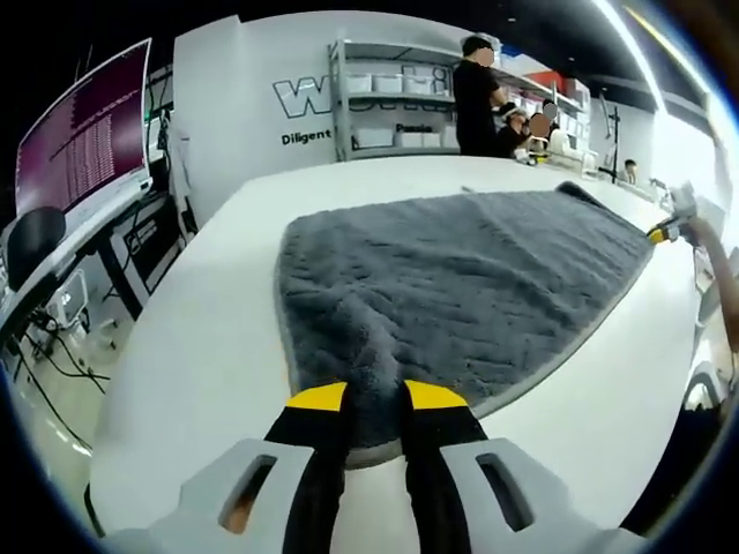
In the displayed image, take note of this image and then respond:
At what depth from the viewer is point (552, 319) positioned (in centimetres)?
14.8

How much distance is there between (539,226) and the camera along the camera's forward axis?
11.46 inches

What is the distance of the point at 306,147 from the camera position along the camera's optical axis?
2.269m

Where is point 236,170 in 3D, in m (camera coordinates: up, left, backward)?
(1.085, 1.393, -2.035)

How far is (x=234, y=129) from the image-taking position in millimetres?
1832

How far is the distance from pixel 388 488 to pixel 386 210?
1.082ft

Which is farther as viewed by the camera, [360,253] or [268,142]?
[268,142]

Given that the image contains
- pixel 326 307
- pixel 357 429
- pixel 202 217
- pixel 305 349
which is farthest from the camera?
pixel 202 217

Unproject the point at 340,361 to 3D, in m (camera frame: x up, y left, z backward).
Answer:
(-0.049, 0.020, -0.137)

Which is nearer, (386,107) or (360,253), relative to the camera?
(360,253)

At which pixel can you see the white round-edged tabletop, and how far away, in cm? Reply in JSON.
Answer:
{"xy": [209, 358], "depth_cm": 14.8}

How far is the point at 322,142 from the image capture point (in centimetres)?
230.2

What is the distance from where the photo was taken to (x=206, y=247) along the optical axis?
328mm

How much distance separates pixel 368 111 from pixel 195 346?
9.328 ft

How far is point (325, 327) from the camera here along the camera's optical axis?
162mm

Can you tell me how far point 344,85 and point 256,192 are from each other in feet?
5.526

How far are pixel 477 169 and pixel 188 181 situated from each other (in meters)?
2.357

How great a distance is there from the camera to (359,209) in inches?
14.08
